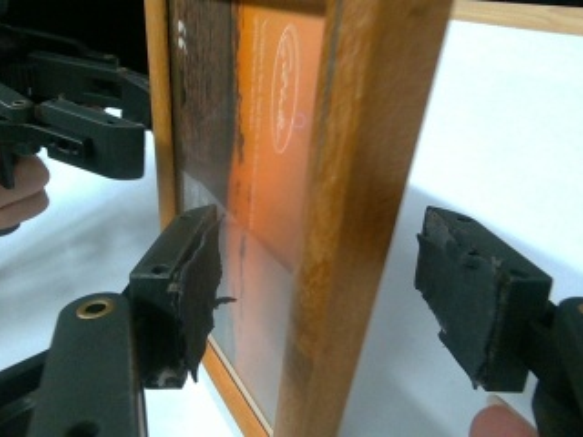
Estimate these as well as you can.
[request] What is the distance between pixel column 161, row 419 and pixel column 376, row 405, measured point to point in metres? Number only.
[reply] 0.100
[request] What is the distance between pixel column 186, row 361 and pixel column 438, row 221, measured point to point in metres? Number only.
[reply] 0.064
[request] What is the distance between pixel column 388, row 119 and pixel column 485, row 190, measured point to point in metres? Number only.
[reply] 0.173
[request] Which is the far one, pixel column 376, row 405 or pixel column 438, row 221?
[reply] pixel column 376, row 405
